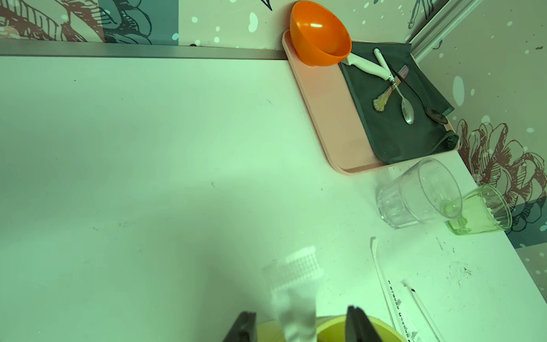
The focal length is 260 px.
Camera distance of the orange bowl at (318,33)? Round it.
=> 45 centimeters.
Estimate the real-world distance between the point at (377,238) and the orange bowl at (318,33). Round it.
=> Close to 34 centimeters.
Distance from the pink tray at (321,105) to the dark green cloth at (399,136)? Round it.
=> Approximately 17 centimeters.
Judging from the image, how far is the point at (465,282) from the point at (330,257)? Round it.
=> Straight line: 27 centimeters.
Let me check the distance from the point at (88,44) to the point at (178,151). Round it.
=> Estimated: 17 centimeters.
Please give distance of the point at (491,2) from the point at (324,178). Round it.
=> ~53 centimeters
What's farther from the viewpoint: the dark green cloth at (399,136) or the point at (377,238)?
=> It's the dark green cloth at (399,136).
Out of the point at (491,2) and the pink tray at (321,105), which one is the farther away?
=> I think the point at (491,2).
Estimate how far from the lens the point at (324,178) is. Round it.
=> Maybe 38 centimeters.
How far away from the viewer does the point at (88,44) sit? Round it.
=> About 35 centimeters.
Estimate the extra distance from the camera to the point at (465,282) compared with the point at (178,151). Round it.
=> About 9 centimeters.
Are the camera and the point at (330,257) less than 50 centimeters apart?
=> yes
